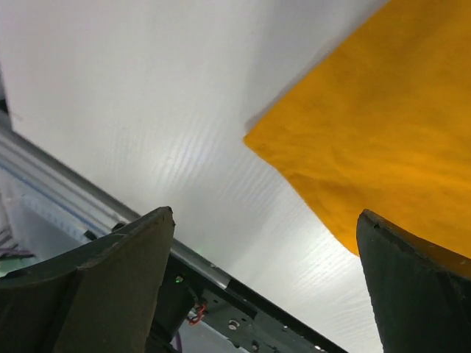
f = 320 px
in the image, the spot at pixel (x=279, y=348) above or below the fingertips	below
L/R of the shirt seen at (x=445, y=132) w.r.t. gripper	right
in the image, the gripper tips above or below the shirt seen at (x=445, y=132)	below
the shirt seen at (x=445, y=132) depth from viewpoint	6.6 inches
